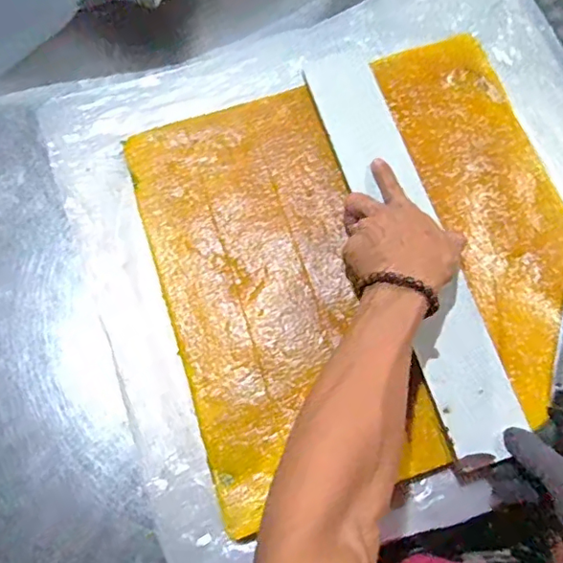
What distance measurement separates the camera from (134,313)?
59.0cm

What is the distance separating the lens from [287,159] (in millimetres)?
600

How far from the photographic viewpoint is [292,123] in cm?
60.8

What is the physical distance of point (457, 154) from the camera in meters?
0.593

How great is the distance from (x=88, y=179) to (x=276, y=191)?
0.223 metres

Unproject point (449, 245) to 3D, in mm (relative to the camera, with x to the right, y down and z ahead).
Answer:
(148, -32, 472)

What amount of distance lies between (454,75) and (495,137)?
91 millimetres

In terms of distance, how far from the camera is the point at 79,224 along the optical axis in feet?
2.039

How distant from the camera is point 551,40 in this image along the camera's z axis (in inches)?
25.75

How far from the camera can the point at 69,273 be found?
1.996 feet

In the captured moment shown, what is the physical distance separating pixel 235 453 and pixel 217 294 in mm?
157

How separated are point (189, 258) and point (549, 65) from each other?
0.495 metres

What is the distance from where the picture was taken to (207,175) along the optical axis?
59.9cm

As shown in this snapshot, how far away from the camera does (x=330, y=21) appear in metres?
0.673

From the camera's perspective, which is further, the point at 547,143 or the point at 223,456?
the point at 547,143

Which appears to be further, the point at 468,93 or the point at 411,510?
the point at 468,93

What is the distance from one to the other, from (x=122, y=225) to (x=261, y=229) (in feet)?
0.541

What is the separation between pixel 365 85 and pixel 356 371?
351 millimetres

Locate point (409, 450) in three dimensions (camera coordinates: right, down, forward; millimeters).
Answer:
(123, 162, 523)

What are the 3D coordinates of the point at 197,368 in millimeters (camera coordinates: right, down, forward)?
(-83, 86, 543)
